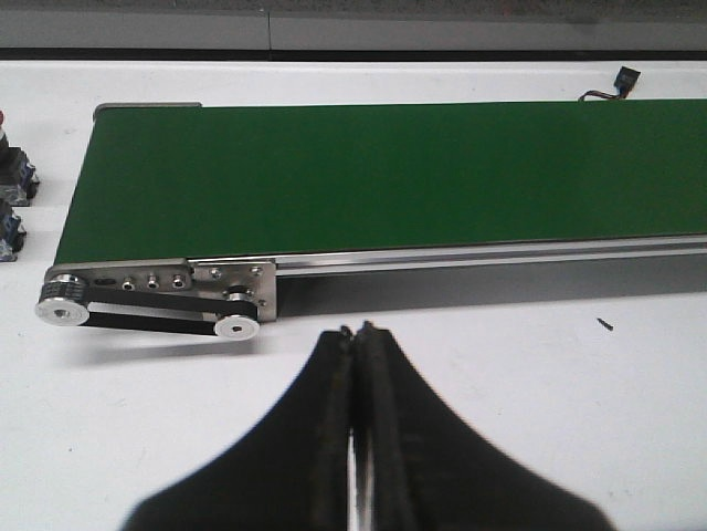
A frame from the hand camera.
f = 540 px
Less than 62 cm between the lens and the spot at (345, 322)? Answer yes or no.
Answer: yes
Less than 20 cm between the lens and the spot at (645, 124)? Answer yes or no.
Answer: no
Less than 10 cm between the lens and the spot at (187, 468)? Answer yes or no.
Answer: no
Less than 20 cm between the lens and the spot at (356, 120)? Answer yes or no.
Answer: no
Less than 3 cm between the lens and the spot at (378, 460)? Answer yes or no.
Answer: no
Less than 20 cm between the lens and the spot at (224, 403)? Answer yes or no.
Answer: no
